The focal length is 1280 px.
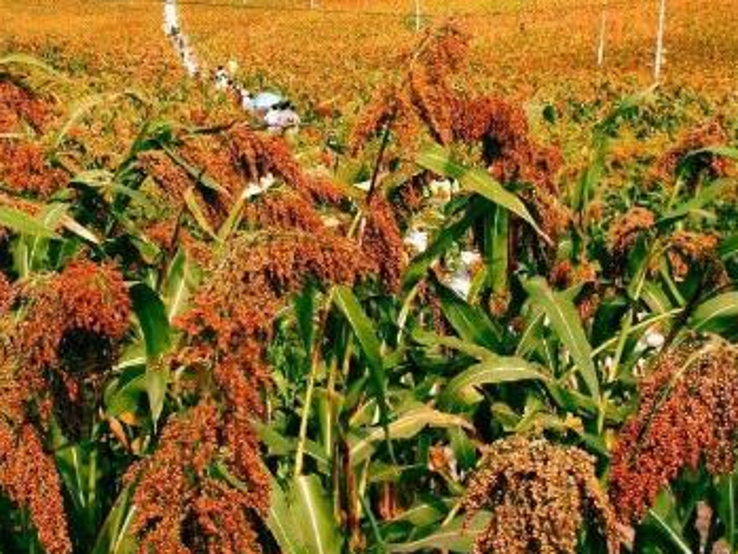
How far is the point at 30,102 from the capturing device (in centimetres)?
285

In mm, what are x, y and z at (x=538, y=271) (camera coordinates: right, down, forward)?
(486, -15, 3737)

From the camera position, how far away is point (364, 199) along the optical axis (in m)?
2.93

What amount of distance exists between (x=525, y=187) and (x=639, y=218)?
278 mm

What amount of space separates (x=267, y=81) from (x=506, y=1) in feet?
81.1

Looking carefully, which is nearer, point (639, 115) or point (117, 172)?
point (117, 172)

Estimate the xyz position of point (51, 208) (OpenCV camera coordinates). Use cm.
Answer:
(-68, -15, 273)

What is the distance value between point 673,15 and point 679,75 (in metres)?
11.8

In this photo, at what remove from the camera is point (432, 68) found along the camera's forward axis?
265 cm

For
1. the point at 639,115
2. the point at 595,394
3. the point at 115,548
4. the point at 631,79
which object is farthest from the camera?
the point at 631,79

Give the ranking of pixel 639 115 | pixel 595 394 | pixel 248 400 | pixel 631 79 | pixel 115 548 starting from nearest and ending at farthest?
pixel 248 400 < pixel 115 548 < pixel 595 394 < pixel 639 115 < pixel 631 79

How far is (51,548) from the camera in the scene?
1.74m

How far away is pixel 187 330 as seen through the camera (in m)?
1.65

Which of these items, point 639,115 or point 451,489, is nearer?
point 451,489

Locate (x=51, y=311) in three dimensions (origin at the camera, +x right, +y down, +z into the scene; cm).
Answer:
(-44, 5, 174)

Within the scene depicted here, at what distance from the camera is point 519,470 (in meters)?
1.61

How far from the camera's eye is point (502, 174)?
3.01 meters

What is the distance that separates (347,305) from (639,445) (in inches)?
28.3

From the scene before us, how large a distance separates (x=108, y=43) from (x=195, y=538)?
35.4m

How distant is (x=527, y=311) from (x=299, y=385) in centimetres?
78

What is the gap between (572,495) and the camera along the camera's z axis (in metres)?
1.59

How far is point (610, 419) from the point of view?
2.96 meters

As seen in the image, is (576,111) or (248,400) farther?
(576,111)
